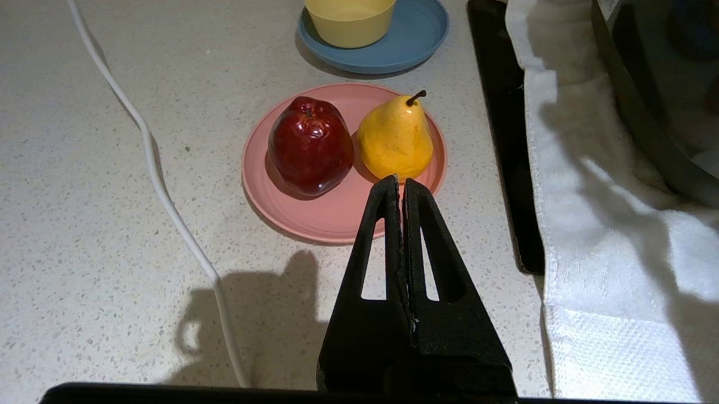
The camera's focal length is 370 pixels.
Question: What distance is pixel column 260, row 166 from the camera at (millimeters)? Number only.
Answer: 374

Question: Who's closer to the camera, pixel column 286, row 124 or pixel column 74, row 214?
Answer: pixel column 286, row 124

Question: What's the 3D distance pixel column 674, row 223 to pixel column 260, row 166 (millimeters)? Number only.
Answer: 393

Question: Straight-line distance, pixel column 601, row 325 to pixel column 74, row 214 (millimeters)? Number only.
Answer: 495

Question: Need depth of pixel column 601, row 325 from the camera. Give it in millimeters. Number only.
Answer: 297

Question: Can you tell how far pixel column 112, row 138 is from the camera (millimeters)? Number only.
Answer: 414

Question: From this vantage point, how far off is pixel column 259, row 292 (millimeters)? Number only.
Answer: 318

